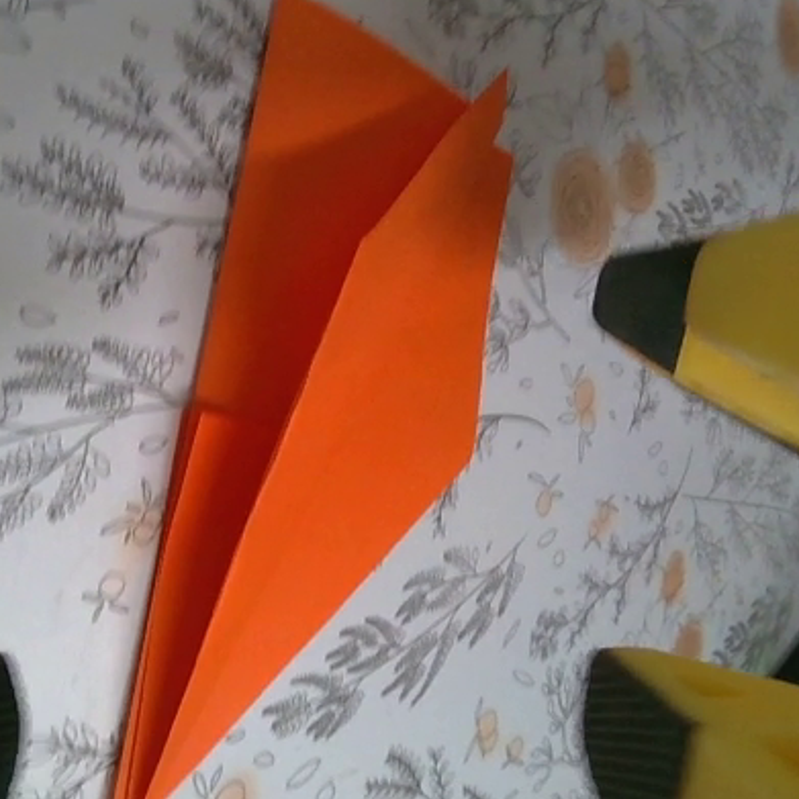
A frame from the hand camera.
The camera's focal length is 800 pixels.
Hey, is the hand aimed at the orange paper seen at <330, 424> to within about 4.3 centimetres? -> Yes.
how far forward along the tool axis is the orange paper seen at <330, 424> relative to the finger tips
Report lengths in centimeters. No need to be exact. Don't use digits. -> Ten centimetres.
